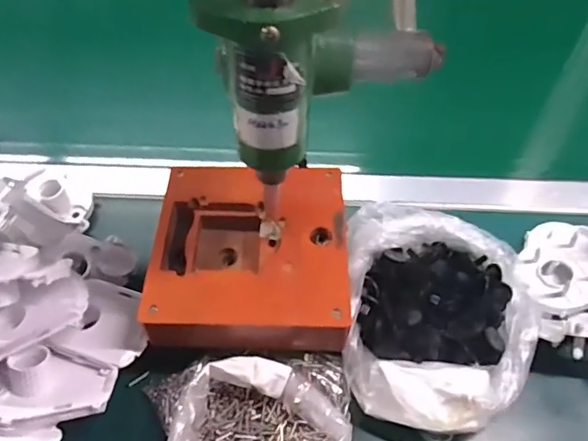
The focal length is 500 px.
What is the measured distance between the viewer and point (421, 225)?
451 millimetres

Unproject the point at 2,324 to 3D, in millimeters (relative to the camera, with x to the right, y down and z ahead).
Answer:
(-216, 77, 360)

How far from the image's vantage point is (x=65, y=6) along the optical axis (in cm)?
152.7

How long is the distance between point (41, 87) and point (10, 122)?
0.150 meters

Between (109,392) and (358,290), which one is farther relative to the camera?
(358,290)

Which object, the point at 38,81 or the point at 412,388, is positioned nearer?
the point at 412,388

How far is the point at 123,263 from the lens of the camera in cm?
43.7

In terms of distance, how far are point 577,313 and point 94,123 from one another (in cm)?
173.7

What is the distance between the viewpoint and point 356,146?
48.34 inches

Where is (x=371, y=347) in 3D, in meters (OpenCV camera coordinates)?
(0.059, 0.097, 0.382)

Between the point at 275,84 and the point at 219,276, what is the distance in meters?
0.177

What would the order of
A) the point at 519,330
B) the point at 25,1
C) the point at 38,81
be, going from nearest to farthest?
1. the point at 519,330
2. the point at 25,1
3. the point at 38,81

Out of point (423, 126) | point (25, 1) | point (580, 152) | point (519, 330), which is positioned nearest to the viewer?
point (519, 330)

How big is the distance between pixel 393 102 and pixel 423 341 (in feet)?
2.847

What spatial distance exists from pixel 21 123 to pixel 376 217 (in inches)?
60.57

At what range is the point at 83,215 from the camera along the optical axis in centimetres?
47.8

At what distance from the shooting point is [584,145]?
102.9 cm

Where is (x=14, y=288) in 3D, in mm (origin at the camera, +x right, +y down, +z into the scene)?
(-203, 49, 353)

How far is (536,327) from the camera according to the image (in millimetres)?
395

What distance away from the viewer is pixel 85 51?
1.662 meters

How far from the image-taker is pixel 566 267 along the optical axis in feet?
1.408

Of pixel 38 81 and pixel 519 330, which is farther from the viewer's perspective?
pixel 38 81

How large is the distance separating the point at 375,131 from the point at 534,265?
802 millimetres
